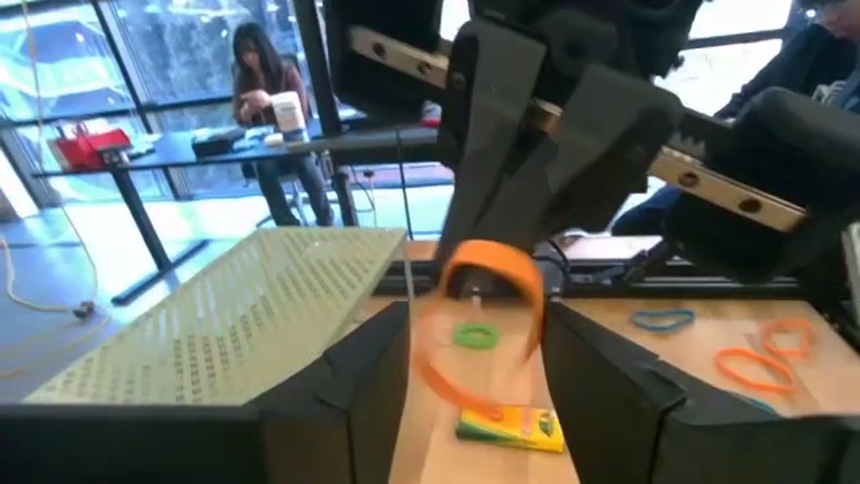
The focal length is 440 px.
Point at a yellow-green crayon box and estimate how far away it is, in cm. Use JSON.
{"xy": [527, 429], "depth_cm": 39.7}
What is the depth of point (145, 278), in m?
2.49
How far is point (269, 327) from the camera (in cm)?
37.9
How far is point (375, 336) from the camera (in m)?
0.08
